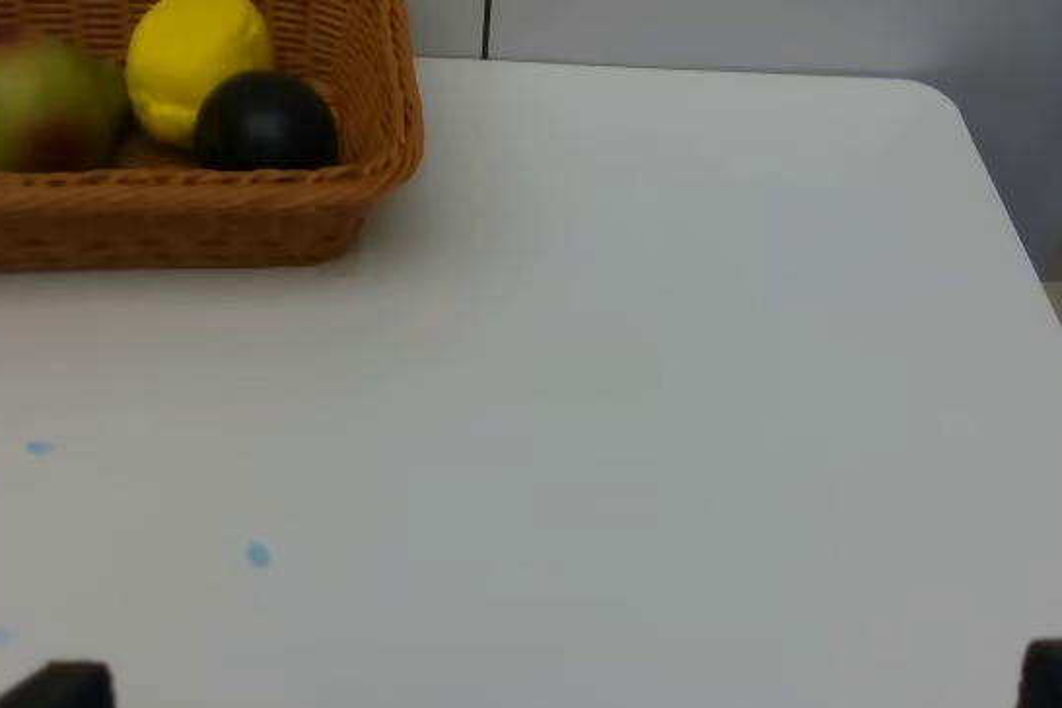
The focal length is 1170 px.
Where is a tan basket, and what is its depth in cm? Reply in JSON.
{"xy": [154, 211], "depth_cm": 47.9}
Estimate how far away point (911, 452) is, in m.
0.506
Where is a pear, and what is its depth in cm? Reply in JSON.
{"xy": [24, 102], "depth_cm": 49.6}
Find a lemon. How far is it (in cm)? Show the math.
Location: (203, 35)
Endpoints: (134, 111), (250, 1)
Span in the image = √((250 - 134)² + (111 - 1)²) = 160 px
True span ≈ 7.5 cm
Distance from the camera = focal length × true span / span in the image = 1170 × 7.5 / 160 = 54.8 cm
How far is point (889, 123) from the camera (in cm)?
67.6
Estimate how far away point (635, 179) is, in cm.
62.2
